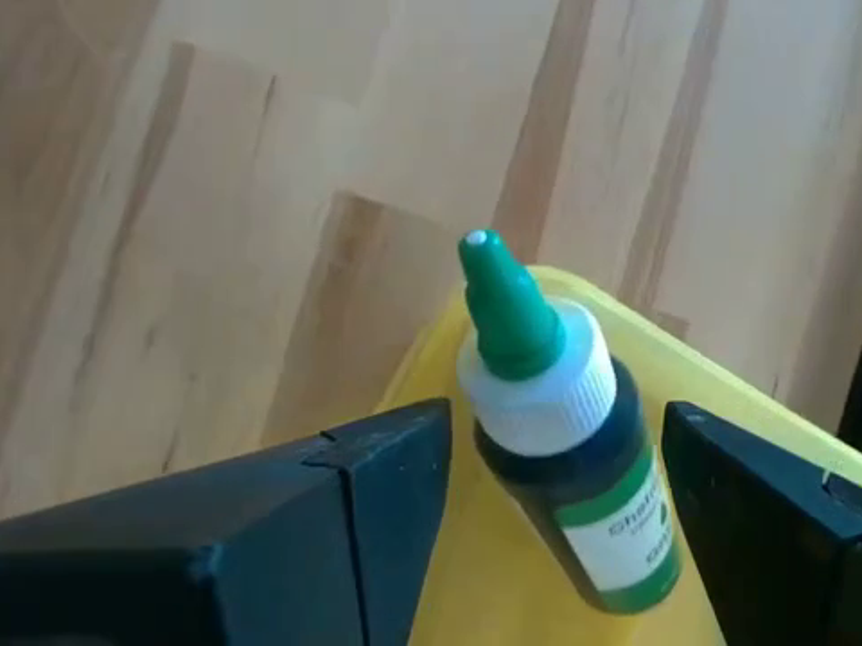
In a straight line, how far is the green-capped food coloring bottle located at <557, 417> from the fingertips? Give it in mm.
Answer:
~14 mm
